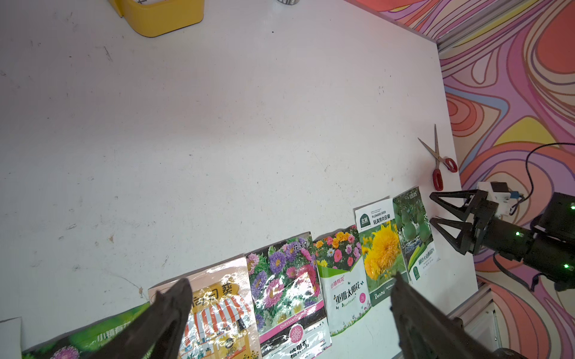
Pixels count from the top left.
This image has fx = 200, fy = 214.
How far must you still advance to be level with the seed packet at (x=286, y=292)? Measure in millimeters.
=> 132
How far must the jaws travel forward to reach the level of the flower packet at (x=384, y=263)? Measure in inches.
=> 8.9
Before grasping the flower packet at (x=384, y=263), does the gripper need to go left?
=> No
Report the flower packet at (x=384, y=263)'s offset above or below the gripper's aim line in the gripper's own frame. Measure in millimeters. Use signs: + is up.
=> -242
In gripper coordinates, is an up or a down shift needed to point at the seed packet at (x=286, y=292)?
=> down
